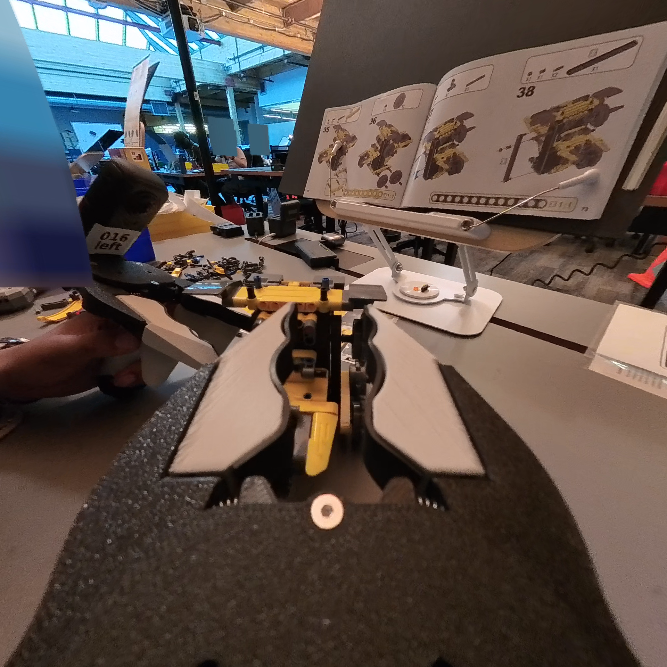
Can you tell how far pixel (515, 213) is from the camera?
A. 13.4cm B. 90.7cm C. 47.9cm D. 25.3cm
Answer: D
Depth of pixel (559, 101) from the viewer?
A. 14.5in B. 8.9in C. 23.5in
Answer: B
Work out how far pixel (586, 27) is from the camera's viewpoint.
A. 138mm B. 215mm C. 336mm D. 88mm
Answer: B
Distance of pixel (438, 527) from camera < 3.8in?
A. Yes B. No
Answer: A
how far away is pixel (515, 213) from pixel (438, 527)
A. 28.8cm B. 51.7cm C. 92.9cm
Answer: A
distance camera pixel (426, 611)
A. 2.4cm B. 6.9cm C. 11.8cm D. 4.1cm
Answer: D
